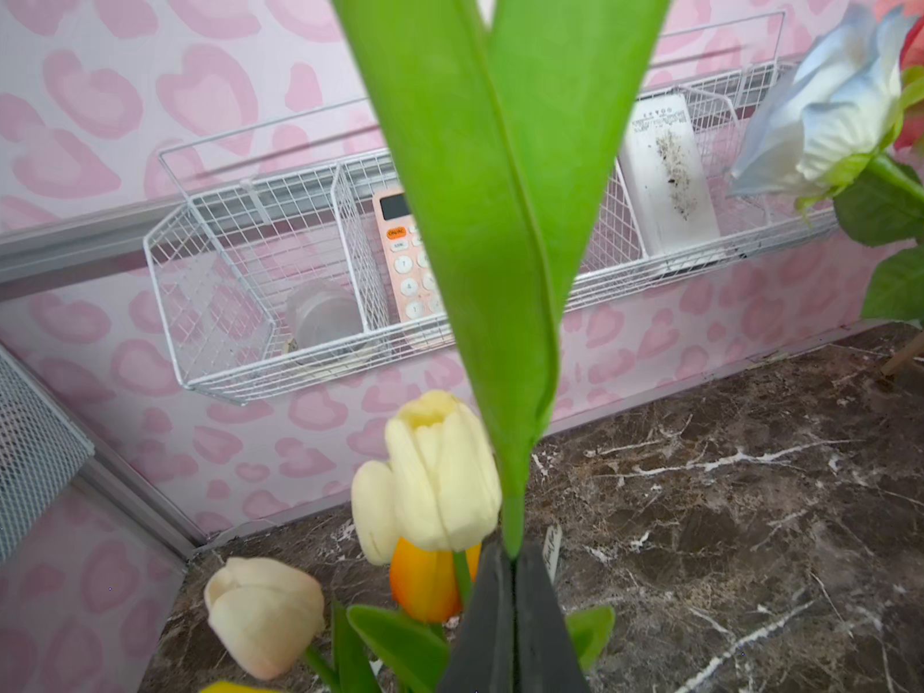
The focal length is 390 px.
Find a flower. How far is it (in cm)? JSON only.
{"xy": [265, 602], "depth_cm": 14.5}
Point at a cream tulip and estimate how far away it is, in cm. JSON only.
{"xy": [438, 492], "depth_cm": 10.4}
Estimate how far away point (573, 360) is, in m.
0.552
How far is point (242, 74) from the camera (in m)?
0.315
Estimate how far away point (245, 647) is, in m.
0.138
